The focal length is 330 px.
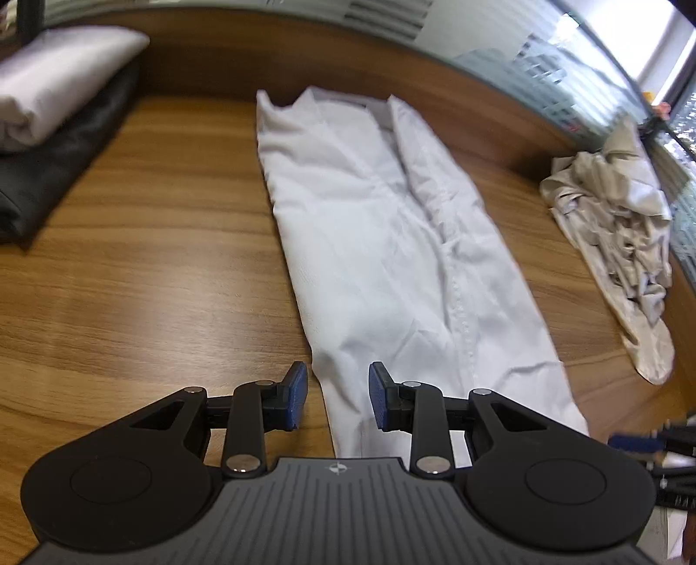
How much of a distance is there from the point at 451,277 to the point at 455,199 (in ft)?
0.394

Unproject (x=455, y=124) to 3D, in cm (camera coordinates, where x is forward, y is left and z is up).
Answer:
(46.8, -19.0, 27.9)

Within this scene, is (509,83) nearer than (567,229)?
Yes

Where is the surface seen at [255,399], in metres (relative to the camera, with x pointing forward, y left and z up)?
(0.092, 0.026, -0.032)

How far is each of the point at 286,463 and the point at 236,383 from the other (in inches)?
5.45

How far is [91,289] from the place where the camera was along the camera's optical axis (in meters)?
0.183

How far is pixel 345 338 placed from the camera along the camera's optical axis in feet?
0.662

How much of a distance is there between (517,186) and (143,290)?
60.1 centimetres

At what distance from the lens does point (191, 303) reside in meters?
0.207

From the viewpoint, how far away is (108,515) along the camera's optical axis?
0.036 metres

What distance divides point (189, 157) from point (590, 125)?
740 mm

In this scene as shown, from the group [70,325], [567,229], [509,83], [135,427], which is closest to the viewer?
[135,427]

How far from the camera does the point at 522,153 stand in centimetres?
52.1

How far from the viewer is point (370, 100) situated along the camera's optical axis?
0.419 meters

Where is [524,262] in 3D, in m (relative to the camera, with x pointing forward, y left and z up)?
(0.374, -0.236, 0.039)

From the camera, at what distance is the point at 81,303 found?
174mm

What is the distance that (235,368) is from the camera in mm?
192

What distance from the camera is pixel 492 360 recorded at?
0.759 feet

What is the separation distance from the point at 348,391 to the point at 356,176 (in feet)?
0.662

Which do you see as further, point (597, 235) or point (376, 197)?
point (597, 235)

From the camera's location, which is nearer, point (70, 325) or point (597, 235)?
point (70, 325)

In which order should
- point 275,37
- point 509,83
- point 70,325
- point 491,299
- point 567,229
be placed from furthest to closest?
point 567,229 → point 509,83 → point 275,37 → point 491,299 → point 70,325

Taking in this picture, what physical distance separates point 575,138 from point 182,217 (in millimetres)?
721
